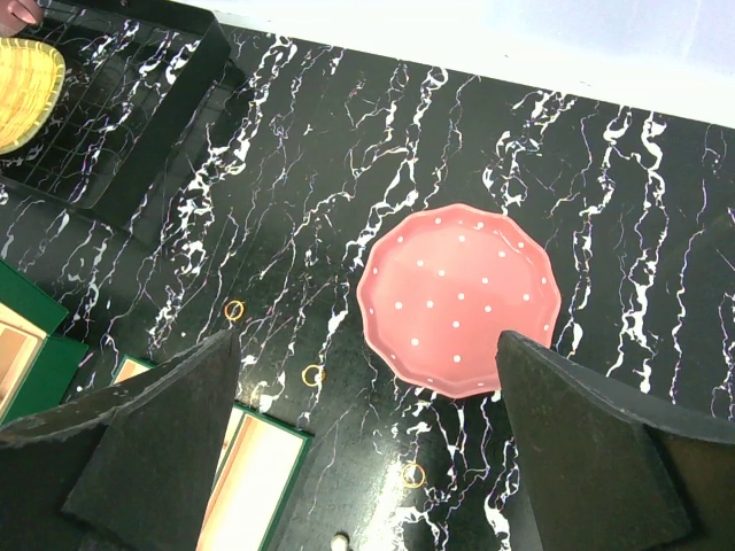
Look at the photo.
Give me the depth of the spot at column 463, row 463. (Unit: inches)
approximately 16.5in
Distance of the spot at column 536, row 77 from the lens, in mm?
approximately 540mm
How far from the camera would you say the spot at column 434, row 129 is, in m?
approximately 0.534m
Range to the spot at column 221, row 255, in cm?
approximately 51.4cm
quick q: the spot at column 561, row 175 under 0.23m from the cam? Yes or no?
no
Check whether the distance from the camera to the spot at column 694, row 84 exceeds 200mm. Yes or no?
yes
